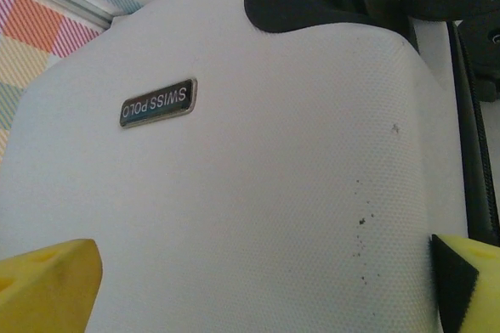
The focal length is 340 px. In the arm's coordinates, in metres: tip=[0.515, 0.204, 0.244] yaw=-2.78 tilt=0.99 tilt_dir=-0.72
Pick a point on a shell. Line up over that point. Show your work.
Shell: at (241, 197)
Going straight down, the gripper lands at: (280, 256)
Gap right in the image ≈ -0.015 m
Gap up in the image ≈ 0.020 m
Image right, in the arm's axes = (cos(yaw), sin(yaw)) = (cos(-2.78), sin(-2.78)) = (-0.935, -0.354)
Image up, in the arm's axes = (-sin(yaw), cos(yaw)) = (0.354, -0.935)
Move = gap right × image right + gap up × image up = -0.015 × (-0.935, -0.354) + 0.020 × (0.354, -0.935) = (0.021, -0.013) m
Target = tip + move = (0.515, 0.204) + (0.021, -0.013) = (0.536, 0.191) m
Distance to move = √(0.021² + (-0.013)²) = 0.025 m
Lined up before moving (within 0.02 m)? 0.025 ≥ 0.02, so no
